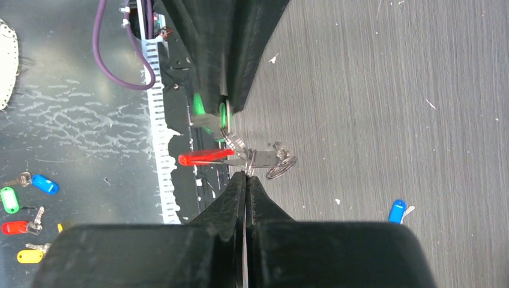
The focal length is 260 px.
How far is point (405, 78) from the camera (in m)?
0.46
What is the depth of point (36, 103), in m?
0.46
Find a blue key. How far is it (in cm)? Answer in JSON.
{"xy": [45, 184], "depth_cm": 46.1}
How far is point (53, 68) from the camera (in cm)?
45.4
